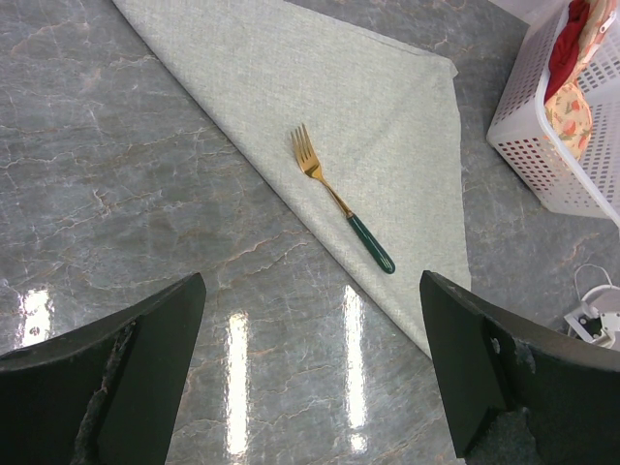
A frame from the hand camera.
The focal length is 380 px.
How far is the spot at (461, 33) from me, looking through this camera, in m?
0.564 m

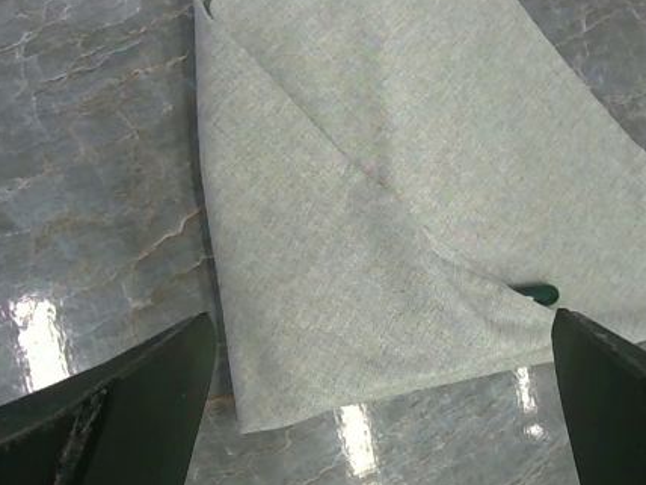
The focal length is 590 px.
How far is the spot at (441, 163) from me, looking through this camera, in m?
0.375 m

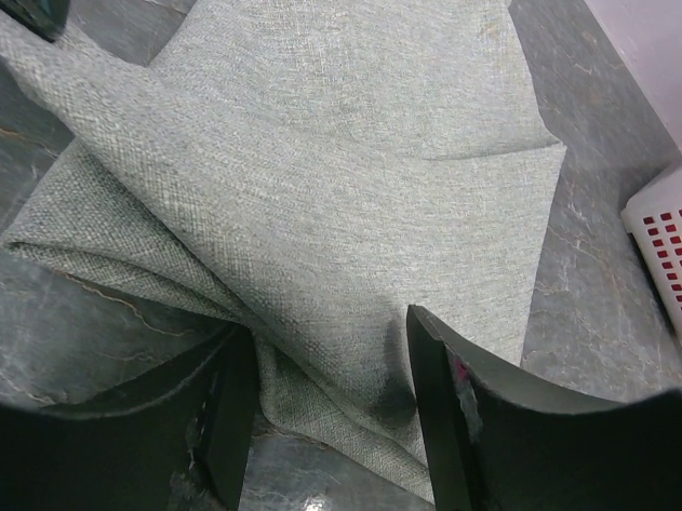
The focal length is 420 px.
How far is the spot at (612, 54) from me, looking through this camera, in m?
0.482 m

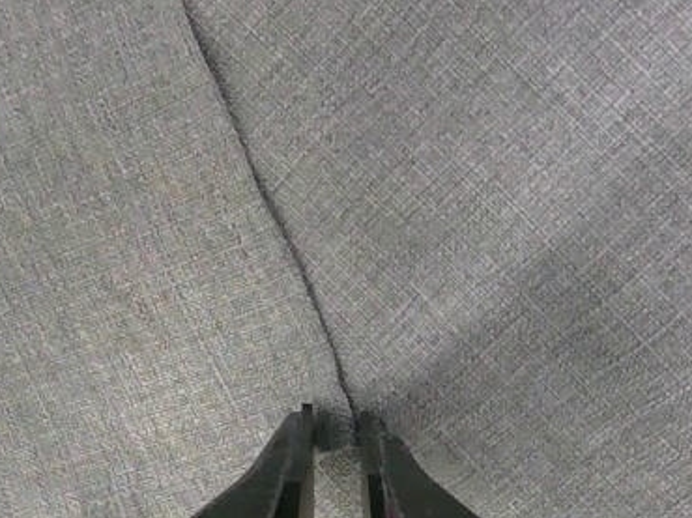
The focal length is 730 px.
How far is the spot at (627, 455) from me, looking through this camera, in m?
0.136 m

